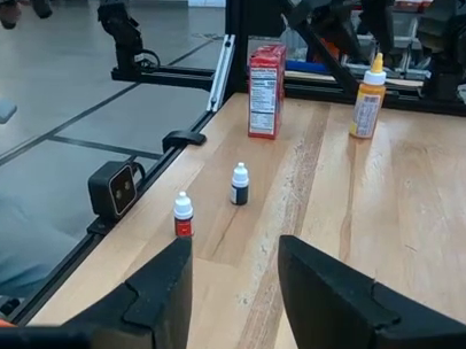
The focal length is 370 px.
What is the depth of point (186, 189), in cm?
44.7
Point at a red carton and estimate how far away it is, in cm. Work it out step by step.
Pixel: (269, 56)
Endpoints: (265, 137), (268, 46)
Span in the image = sqrt((268 - 265)**2 + (137 - 46)**2) = 91 px
Actual span ~ 12.7 cm
Depth = focal length * actual span / span in the image = 370 * 12.7 / 91 = 51.6 cm
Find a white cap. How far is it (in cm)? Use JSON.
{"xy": [181, 207], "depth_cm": 35.6}
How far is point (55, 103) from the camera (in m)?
3.08
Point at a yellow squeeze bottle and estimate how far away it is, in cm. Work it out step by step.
Pixel: (371, 94)
Endpoints: (359, 136), (382, 54)
Span in the image = sqrt((382 - 359)**2 + (136 - 54)**2) = 85 px
Actual span ~ 11.6 cm
Depth = focal length * actual span / span in the image = 370 * 11.6 / 85 = 50.5 cm
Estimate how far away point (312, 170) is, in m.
0.48
